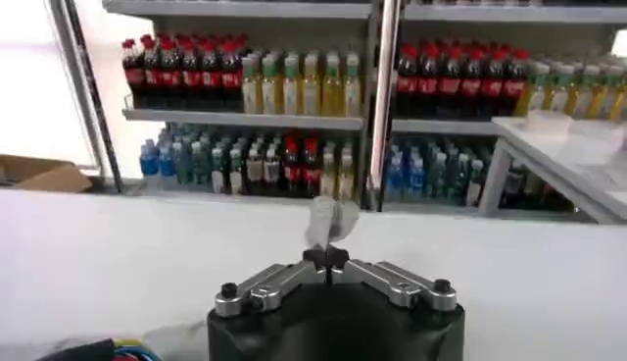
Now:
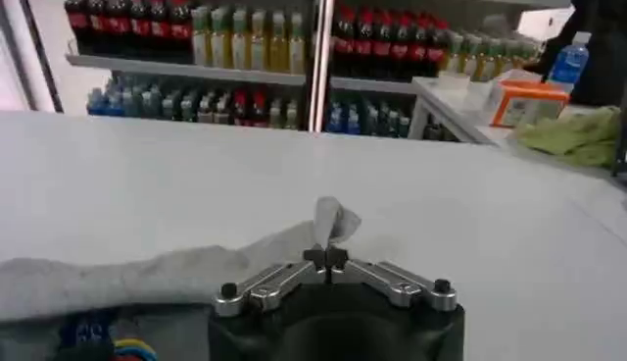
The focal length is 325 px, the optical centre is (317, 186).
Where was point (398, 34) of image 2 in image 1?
[468, 68]
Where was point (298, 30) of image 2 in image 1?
[354, 71]
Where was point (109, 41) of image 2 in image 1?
[162, 94]
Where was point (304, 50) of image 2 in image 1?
[360, 92]
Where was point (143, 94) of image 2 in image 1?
[193, 144]
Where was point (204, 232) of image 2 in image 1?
out of view
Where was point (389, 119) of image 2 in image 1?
[459, 163]
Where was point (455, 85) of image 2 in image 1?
[550, 127]
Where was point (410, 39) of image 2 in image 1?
[484, 73]
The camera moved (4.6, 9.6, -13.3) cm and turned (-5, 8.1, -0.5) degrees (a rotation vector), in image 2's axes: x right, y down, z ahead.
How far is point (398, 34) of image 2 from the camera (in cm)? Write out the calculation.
Same point in image 1: (468, 68)
Lens distortion: small
With the camera's turn undone = (468, 68) rotated by (5, -8.1, 0.5) degrees = (421, 43)
Disparity in x = 421 − 398 = 23 px
Pixels from centre = 421 − 317 = 104 px
Depth = (focal length × move right − pixels from centre × move ahead) / disparity = (325 × 4.6 − 104 × (-13.3)) / 23 = (1495 − (-1383.2)) / 23 = 2878.2 / 23 = 125.1 cm
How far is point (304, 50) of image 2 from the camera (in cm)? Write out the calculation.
Same point in image 1: (360, 92)
Lens distortion: small
With the camera's turn undone = (360, 92) rotated by (5, -8.1, 0.5) degrees = (315, 62)
Disparity in y = 62 − 50 = 12 px
Pixels from centre = 62 − 186 = -124 px
Depth = (focal length × move down − pixels from centre × move ahead) / disparity = (325 × 9.6 − (-124) × (-13.3)) / 12 = (3120 − 1649.2) / 12 = 1470.8 / 12 = 122.6 cm
